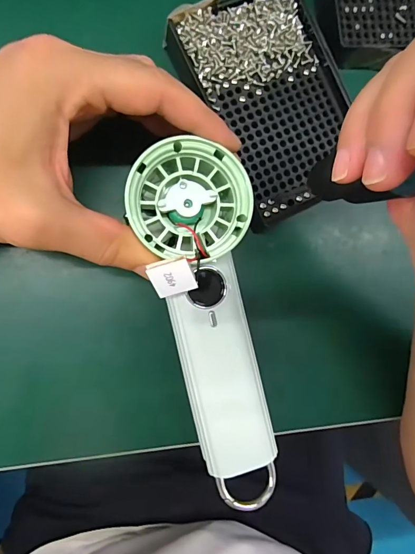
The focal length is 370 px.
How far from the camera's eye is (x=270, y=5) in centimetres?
22.8

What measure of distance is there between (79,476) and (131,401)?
0.223 meters

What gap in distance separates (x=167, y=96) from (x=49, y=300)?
136 mm

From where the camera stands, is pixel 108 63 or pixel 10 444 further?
pixel 10 444

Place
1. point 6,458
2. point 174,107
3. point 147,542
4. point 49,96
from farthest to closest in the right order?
point 147,542
point 6,458
point 174,107
point 49,96

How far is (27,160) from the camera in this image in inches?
5.71

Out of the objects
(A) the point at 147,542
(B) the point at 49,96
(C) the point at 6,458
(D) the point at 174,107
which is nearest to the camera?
(B) the point at 49,96

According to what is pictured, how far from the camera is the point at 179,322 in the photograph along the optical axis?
19.8cm

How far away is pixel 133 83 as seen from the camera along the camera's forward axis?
0.153 meters

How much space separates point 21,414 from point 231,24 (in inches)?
10.52

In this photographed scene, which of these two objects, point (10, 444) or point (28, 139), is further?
point (10, 444)

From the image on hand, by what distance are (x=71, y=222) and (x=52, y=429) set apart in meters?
0.140

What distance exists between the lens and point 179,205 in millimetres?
189

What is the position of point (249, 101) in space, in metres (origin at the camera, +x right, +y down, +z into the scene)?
(0.026, -0.110, 0.231)

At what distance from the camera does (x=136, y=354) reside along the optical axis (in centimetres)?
23.9

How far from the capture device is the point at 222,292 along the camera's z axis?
0.643ft

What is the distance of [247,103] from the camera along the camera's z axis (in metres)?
0.230

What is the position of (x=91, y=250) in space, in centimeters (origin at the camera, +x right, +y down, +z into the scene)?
(-5.2, -1.2, 16.7)

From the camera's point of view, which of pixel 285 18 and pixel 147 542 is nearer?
pixel 285 18

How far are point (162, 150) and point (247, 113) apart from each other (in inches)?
3.19

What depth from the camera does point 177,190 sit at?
0.189 m

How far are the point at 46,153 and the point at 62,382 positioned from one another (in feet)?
0.461

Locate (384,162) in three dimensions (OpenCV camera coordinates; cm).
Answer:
(5.6, -3.6, 11.7)
